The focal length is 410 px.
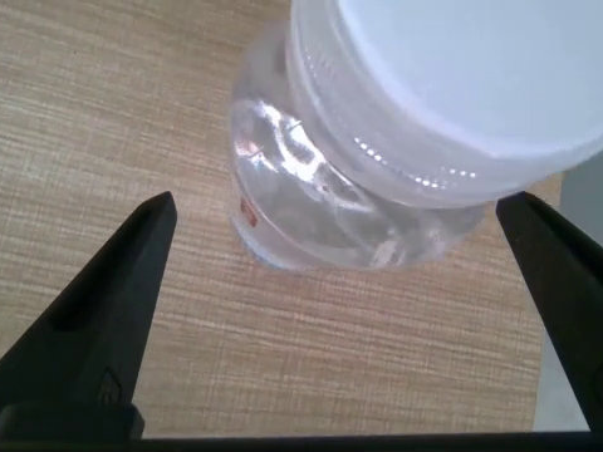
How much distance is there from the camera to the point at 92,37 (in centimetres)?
23.1

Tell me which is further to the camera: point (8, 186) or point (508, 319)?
point (508, 319)

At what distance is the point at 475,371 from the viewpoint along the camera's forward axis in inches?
9.72

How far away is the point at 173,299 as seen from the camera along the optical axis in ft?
0.726

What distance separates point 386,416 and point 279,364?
6.9 centimetres

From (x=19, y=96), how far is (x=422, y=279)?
250 mm

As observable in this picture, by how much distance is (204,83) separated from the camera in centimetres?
23.8

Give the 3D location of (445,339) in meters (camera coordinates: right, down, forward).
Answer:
(0.086, 0.068, 0.246)

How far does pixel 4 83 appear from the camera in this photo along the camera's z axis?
22.0 cm

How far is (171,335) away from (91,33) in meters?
0.176

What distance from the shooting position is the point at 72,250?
0.216 m

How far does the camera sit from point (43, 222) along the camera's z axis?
0.705 feet

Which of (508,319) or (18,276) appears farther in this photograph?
(508,319)

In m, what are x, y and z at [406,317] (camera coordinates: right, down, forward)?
(0.062, 0.054, 0.243)

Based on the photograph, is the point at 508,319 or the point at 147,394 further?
the point at 508,319

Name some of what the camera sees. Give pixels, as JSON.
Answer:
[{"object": "white cap", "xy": [493, 69]}]

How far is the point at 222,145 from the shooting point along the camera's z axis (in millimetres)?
235

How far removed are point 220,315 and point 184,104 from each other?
0.121 metres
